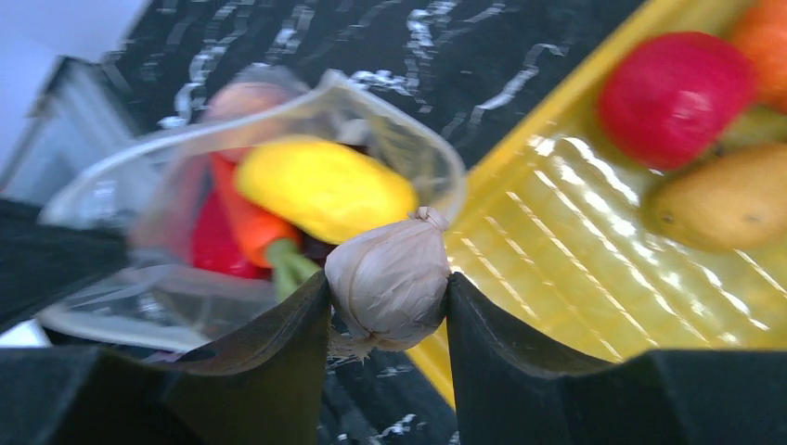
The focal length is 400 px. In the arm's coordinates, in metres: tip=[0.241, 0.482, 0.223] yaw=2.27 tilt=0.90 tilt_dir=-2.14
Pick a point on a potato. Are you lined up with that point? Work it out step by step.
Potato: at (733, 195)
Spot straight below the gripper: (372, 274)
Error right in the picture: about 0.161 m
Error up in the picture: about 0.032 m
Picture right, in the arm's axes = (cos(yaw), sin(yaw)) = (cos(2.27), sin(2.27)) = (-0.644, 0.765)
Picture up, in the arm's axes = (-sin(yaw), cos(yaw)) = (-0.765, -0.644)
Move = error right * picture right + error up * picture up = 0.161 * (-0.644, 0.765) + 0.032 * (-0.765, -0.644) = (-0.128, 0.103) m
Target = tip + move = (0.241, 0.482) + (-0.128, 0.103) = (0.113, 0.585) m
Length of the move = sqrt((-0.128)^2 + 0.103^2) = 0.164 m
Lined up (within 0.02 m)? 0.164 >= 0.02, so no
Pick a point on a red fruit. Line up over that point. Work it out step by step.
Red fruit: at (673, 82)
Spot straight below the gripper: (372, 274)
Error right in the picture: about 0.128 m
Error up in the picture: about 0.093 m
Picture right, in the arm's axes = (cos(yaw), sin(yaw)) = (cos(2.27), sin(2.27)) = (-0.644, 0.765)
Picture up, in the arm's axes = (-sin(yaw), cos(yaw)) = (-0.765, -0.644)
Move = error right * picture right + error up * picture up = 0.128 * (-0.644, 0.765) + 0.093 * (-0.765, -0.644) = (-0.154, 0.038) m
Target = tip + move = (0.241, 0.482) + (-0.154, 0.038) = (0.087, 0.520) m
Length of the move = sqrt((-0.154)^2 + 0.038^2) = 0.159 m
Already lined up (within 0.02 m)? 0.159 >= 0.02, so no
